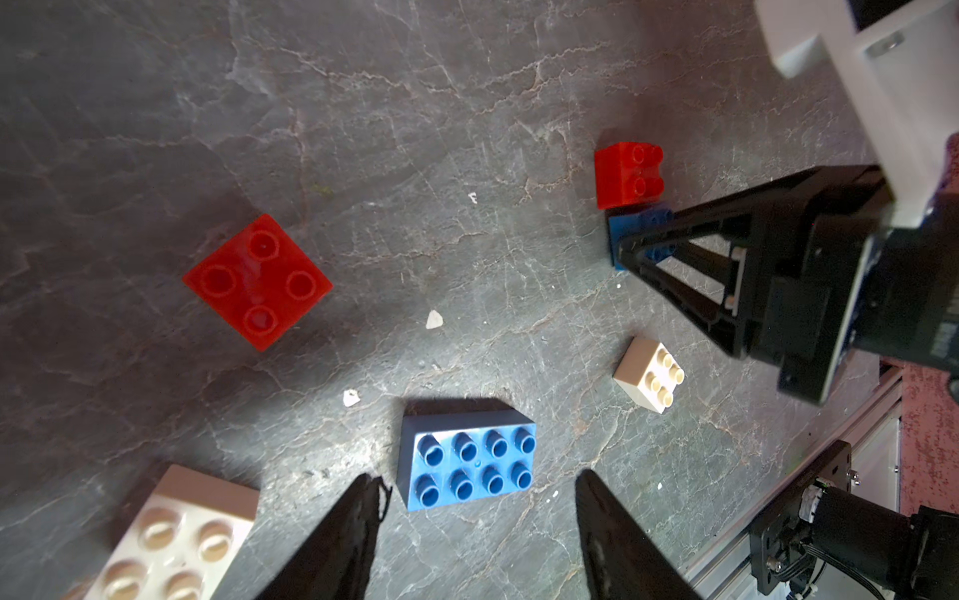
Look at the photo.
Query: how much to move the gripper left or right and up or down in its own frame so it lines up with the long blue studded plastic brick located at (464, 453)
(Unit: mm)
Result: 5 millimeters left; 38 millimeters down.
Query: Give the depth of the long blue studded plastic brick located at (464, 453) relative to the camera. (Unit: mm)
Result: Approximately 152 millimeters.
